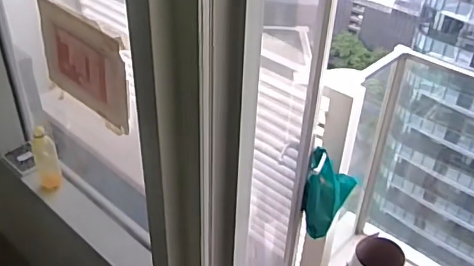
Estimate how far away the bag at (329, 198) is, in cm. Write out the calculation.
Edge pixels: (348, 175), (311, 237)
Real size ≈ 24.8 cm
Size in pixels = √((348 - 311)² + (237 - 175)²) = 72 px
Focal length ≈ 500 px
Depth = focal length · real size / size in pixels = 500 · 24.8 / 72 = 172.2 cm
